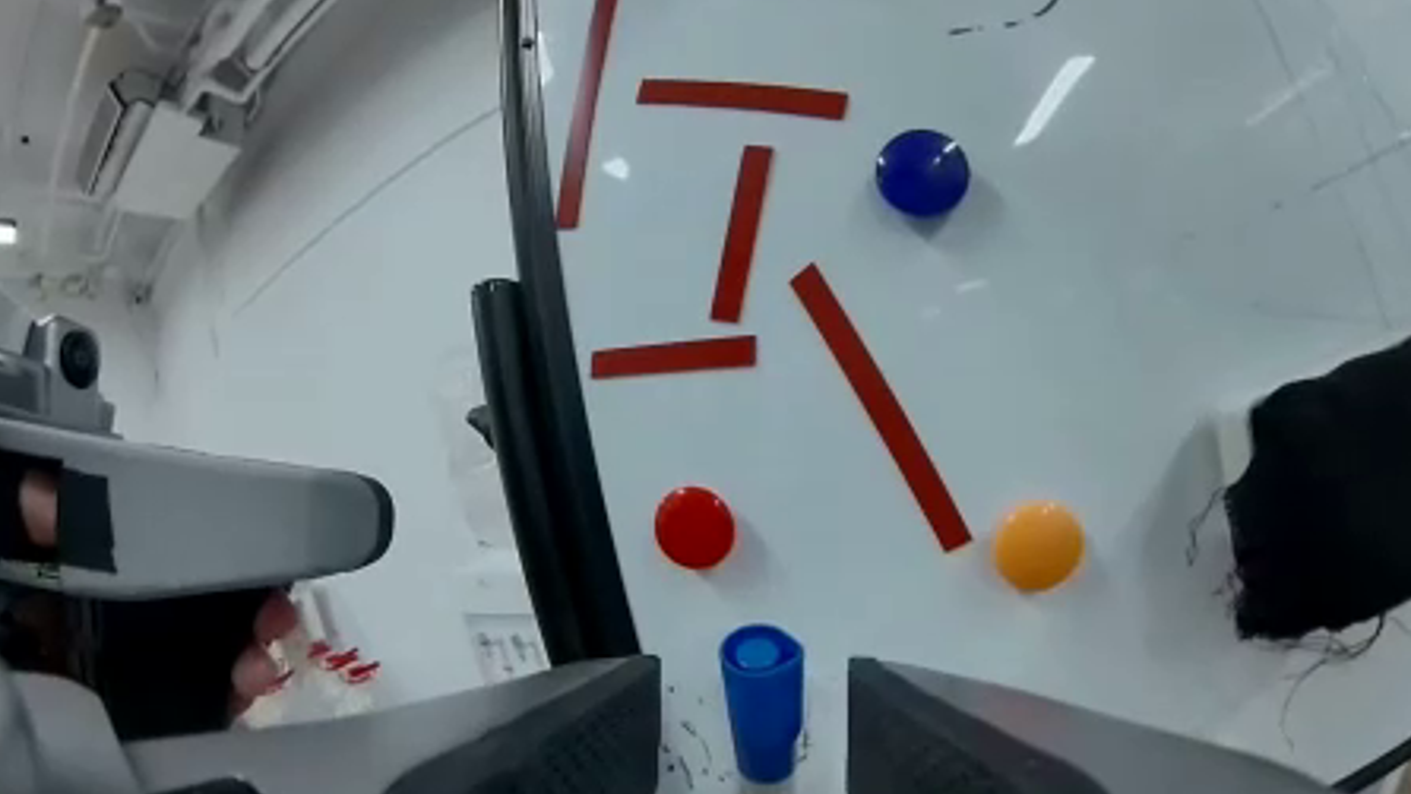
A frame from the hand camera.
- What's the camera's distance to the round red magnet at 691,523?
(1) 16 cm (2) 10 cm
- 1
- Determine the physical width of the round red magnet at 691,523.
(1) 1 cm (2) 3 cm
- 2
